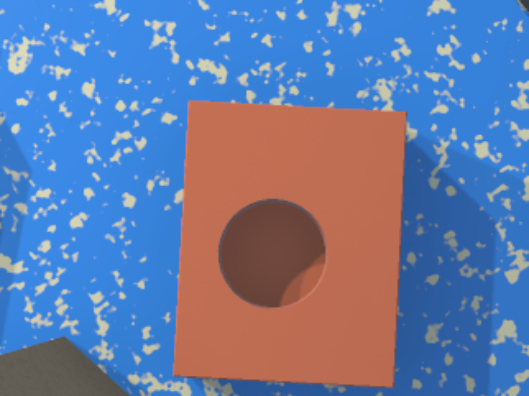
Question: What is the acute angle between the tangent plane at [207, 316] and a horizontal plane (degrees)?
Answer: around 0 deg

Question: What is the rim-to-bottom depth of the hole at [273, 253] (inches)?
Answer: around 0.7 in

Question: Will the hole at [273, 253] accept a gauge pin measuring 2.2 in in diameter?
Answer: no

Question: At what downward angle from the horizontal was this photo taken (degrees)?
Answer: around 85 deg

